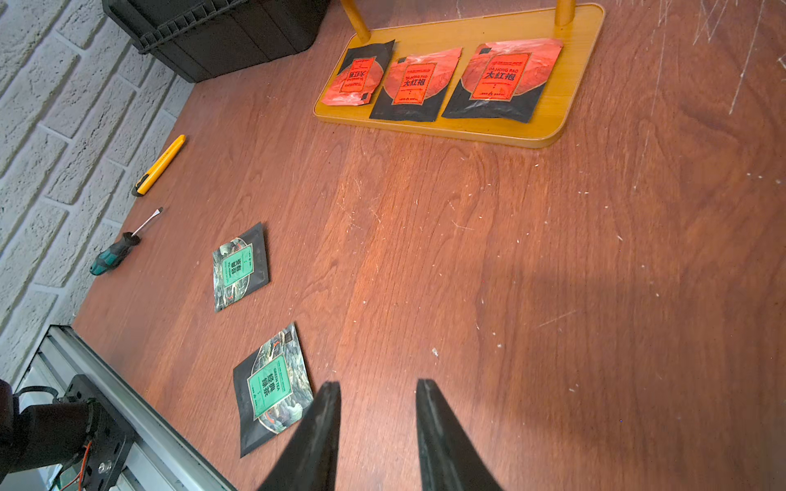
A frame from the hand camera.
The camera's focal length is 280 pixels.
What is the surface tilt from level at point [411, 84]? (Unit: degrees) 1
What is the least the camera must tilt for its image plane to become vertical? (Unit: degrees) 59
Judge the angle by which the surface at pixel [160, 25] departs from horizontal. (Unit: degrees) 78
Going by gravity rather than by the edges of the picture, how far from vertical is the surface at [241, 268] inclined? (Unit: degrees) 86
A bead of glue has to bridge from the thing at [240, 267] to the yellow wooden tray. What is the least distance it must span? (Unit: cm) 14.7
